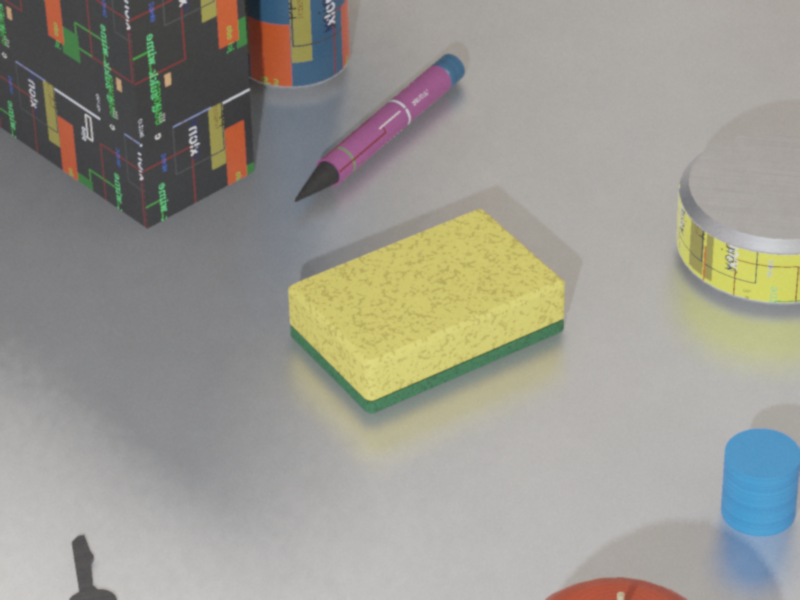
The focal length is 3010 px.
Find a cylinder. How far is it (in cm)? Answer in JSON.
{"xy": [760, 482], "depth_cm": 113.4}
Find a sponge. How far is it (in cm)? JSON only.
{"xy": [426, 310], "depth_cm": 122.0}
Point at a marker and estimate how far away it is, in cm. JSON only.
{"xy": [384, 125], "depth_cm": 134.8}
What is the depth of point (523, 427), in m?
1.203
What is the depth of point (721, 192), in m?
1.266
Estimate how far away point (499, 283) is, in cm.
123.3
